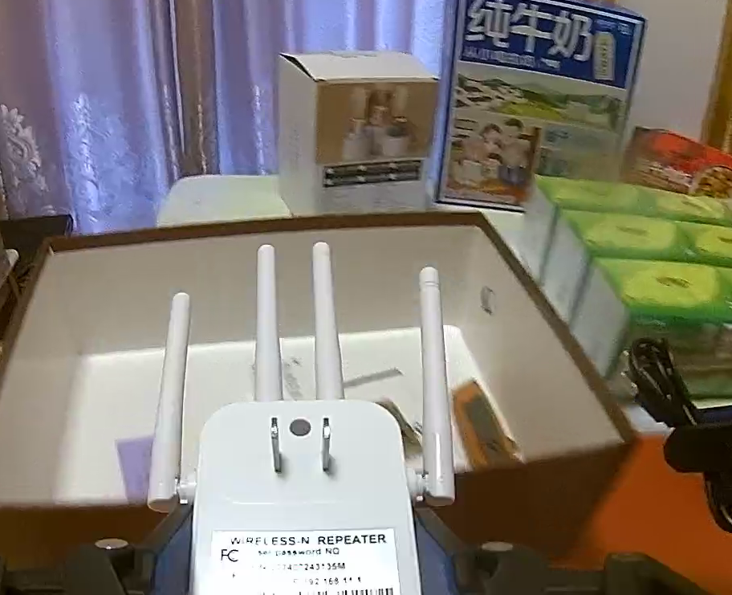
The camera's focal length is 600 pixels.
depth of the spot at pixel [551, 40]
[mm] Around 623 millimeters.
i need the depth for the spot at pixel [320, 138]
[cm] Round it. Depth: 58 centimeters.
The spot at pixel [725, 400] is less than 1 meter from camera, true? Yes
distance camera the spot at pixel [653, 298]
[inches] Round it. Looks like 17 inches.
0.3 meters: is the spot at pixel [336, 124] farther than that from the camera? Yes
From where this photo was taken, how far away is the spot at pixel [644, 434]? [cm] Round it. The depth is 45 centimeters.
